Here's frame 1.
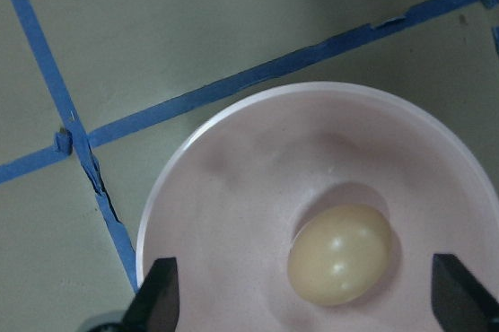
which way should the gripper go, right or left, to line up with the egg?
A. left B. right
B
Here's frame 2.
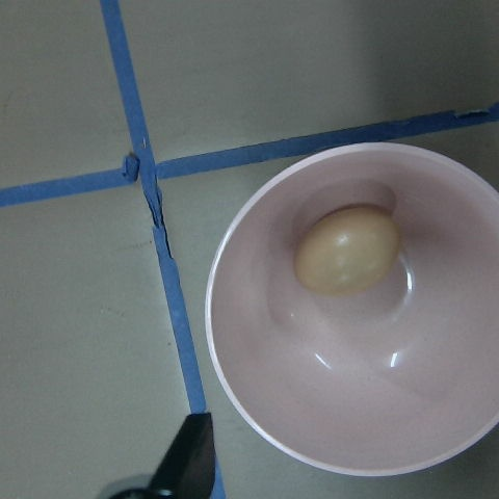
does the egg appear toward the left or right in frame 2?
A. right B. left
A
